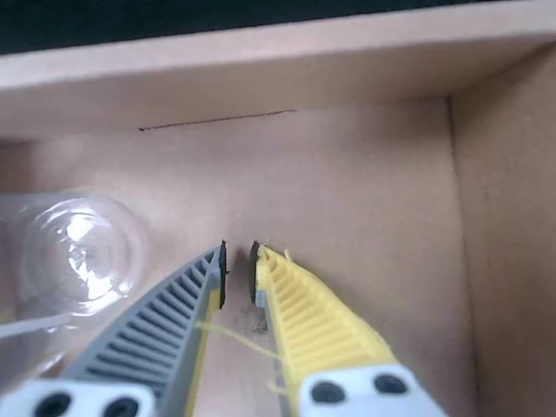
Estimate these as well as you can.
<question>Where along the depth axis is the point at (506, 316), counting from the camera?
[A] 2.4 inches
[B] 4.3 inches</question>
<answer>[B] 4.3 inches</answer>
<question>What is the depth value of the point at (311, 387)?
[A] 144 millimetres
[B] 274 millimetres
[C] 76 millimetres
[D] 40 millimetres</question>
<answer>[C] 76 millimetres</answer>
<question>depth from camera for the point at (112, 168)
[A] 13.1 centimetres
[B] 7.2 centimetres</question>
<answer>[A] 13.1 centimetres</answer>
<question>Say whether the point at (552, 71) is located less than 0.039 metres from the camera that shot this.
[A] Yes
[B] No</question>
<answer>[B] No</answer>
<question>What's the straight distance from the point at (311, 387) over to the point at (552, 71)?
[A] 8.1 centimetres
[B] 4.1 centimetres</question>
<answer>[A] 8.1 centimetres</answer>
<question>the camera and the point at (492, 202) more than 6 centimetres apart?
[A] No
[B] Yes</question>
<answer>[B] Yes</answer>
